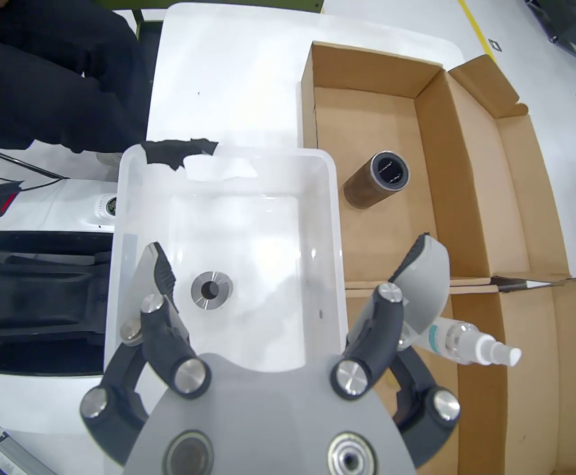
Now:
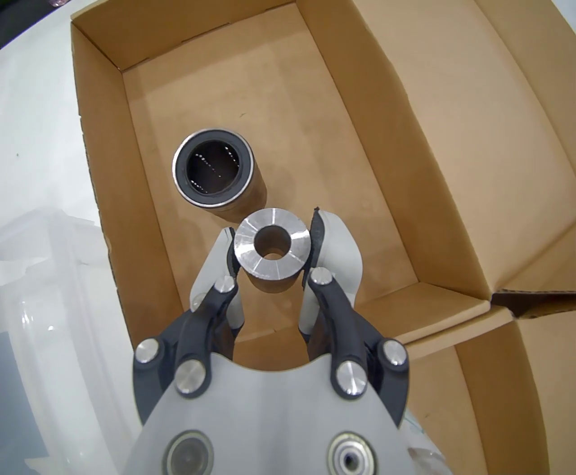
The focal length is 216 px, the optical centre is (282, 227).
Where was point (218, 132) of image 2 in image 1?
[395, 156]
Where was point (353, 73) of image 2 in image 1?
[442, 155]
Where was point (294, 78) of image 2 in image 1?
[404, 141]
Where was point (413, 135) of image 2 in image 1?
[470, 196]
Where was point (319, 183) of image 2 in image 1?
[404, 203]
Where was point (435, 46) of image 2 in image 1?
[484, 160]
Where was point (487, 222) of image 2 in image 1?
[492, 245]
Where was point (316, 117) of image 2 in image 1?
[410, 167]
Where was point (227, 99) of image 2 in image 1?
[365, 135]
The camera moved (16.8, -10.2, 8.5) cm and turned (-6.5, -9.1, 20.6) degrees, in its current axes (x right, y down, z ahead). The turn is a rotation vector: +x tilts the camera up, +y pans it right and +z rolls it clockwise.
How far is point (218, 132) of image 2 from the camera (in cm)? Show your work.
Same point in image 1: (395, 156)
Lens distortion: small
With the camera's turn undone = (395, 156) rotated by (6.5, 9.1, -20.6) degrees = (407, 71)
Shift in x = 407 - 218 = 189 px
Pixels from centre = 407 - 282 = 125 px
Depth = (focal length × move right - pixels from centre × move ahead) / shift = (216 × 16.8 - 125 × 8.5) / 189 = (3628.8 - 1062.5) / 189 = 2566.3 / 189 = 13.6 cm
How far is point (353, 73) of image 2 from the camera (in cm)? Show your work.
Same point in image 1: (442, 155)
Lens distortion: too large to triangulate
Estimated depth ≈ 16.5 cm
